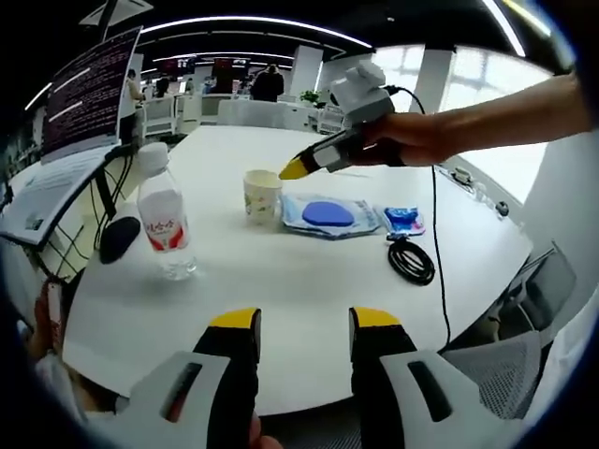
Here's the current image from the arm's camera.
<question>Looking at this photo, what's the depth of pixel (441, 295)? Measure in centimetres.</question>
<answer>28.8cm</answer>
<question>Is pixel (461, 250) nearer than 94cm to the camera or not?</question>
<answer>yep</answer>
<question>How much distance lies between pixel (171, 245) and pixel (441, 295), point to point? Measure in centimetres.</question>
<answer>43.0cm</answer>
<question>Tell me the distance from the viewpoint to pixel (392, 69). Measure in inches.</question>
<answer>110.3in</answer>
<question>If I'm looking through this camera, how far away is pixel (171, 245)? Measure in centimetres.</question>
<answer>18.0cm</answer>
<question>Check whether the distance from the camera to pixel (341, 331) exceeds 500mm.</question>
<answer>nope</answer>
